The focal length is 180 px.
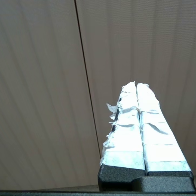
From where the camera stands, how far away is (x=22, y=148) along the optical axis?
0.571 m

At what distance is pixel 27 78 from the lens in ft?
1.358

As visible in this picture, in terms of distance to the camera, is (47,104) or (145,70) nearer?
(145,70)

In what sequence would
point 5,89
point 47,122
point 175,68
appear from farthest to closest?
point 47,122 → point 5,89 → point 175,68

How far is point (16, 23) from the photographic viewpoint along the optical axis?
0.342 metres

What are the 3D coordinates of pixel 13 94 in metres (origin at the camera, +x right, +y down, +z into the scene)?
(-0.196, -0.007, 0.443)

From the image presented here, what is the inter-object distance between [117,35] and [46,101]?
236mm

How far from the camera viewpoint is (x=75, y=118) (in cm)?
48.7

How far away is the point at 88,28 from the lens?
341mm

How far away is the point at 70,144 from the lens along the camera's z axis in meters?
0.556

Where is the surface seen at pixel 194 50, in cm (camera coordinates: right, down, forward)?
(20.9, -10.4, 35.9)

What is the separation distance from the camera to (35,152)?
583 millimetres

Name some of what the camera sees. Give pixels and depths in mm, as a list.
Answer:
- closed ribbed door (164,67): 386 mm

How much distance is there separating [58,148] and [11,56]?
311 mm

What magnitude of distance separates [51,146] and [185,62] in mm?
446

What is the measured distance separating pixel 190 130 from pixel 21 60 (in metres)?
0.495

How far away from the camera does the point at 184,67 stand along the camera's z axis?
384 millimetres

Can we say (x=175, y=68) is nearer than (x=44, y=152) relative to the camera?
Yes
